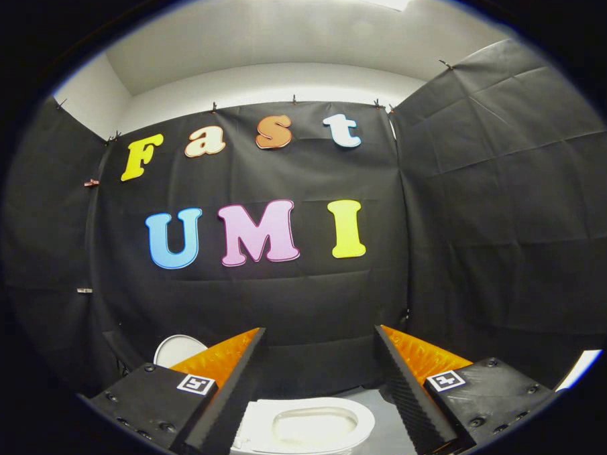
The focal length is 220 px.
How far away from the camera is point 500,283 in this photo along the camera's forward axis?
55.3cm

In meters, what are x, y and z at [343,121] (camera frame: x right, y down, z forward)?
(0.216, -0.708, 1.120)

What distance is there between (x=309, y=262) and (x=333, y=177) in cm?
49.0

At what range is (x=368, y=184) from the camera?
1.08 meters

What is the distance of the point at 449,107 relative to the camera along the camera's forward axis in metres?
0.73

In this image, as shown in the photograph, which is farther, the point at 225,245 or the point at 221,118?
the point at 221,118

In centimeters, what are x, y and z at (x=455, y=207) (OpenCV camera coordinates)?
(66.0, -11.4, 79.3)

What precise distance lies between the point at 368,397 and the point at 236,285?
3.579 ft

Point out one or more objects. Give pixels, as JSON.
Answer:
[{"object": "white toilet", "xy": [306, 427]}, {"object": "square black-and-white marker", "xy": [196, 384]}]

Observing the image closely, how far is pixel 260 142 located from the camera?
1066mm

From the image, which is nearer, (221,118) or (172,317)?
(172,317)

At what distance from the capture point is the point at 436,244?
2.948 ft

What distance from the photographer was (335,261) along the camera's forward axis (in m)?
0.99

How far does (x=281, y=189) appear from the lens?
1.03 meters

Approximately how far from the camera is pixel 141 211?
3.109 feet

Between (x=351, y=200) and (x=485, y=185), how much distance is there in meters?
0.64

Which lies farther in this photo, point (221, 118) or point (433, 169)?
point (221, 118)

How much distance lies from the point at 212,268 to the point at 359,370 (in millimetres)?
948
